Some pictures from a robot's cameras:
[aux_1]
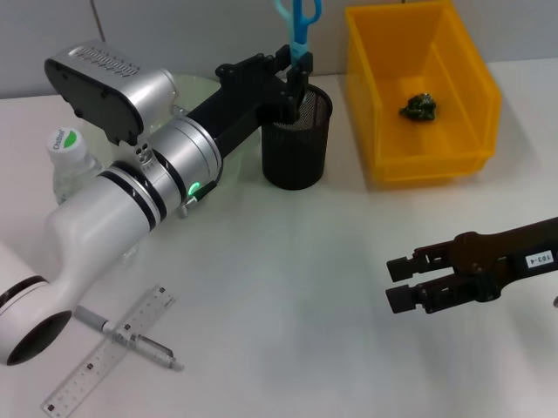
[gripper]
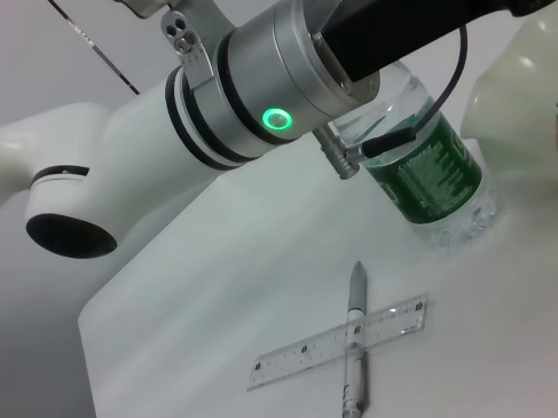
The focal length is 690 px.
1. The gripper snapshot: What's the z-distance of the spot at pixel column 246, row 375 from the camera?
51.6cm
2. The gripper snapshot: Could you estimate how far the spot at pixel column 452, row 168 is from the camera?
43.9cm
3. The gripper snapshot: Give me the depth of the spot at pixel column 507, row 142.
45.8cm
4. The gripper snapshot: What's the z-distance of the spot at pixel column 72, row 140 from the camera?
40.8cm
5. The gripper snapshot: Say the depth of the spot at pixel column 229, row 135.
36.8cm
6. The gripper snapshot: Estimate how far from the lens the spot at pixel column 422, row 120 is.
41.6cm
